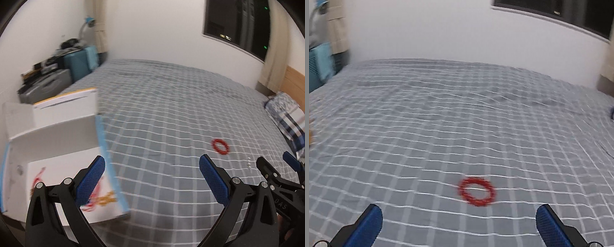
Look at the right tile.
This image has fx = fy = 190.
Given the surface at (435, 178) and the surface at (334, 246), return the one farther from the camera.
the surface at (435, 178)

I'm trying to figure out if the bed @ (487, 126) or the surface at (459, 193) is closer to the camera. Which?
the surface at (459, 193)

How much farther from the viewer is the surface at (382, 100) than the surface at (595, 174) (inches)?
approx. 12.8in

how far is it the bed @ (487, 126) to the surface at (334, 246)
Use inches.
approx. 23.1in

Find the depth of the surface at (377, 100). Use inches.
approx. 29.3in

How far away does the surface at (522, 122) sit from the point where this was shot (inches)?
approx. 26.6in

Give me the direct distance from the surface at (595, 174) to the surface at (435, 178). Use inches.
approx. 17.1in

